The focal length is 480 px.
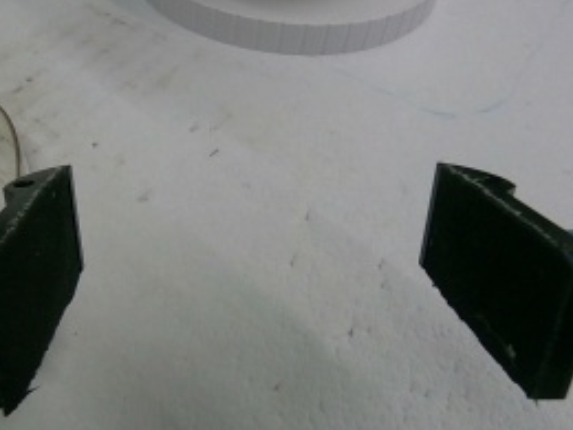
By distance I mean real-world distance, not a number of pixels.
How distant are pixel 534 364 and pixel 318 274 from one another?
0.245ft

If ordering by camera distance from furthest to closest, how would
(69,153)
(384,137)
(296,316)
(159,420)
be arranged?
1. (384,137)
2. (69,153)
3. (296,316)
4. (159,420)

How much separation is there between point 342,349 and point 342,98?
0.360 feet

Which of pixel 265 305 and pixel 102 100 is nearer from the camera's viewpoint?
pixel 265 305

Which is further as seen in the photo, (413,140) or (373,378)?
(413,140)

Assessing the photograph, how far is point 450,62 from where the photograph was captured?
0.232 m

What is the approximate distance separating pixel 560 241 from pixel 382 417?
0.071m

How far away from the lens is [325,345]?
5.45 inches

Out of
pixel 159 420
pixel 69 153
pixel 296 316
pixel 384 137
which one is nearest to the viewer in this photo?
pixel 159 420

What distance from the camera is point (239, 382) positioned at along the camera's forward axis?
127 millimetres

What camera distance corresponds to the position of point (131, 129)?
177 millimetres

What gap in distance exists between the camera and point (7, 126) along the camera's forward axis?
161mm

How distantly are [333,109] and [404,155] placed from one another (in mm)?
34

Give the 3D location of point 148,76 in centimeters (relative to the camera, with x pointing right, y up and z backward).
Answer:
(-5.8, 5.9, -19.6)

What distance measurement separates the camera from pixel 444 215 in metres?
0.108

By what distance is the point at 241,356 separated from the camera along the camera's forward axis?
0.132m

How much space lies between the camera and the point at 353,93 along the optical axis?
0.208 meters

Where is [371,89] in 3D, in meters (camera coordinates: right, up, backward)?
(0.035, 0.053, -0.211)

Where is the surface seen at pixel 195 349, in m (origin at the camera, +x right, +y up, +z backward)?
(-0.025, -0.037, -0.130)

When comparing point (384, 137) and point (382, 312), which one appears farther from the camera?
point (384, 137)

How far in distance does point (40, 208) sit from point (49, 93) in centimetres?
11.9

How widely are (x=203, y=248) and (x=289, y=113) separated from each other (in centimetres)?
7.3

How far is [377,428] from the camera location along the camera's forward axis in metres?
0.127
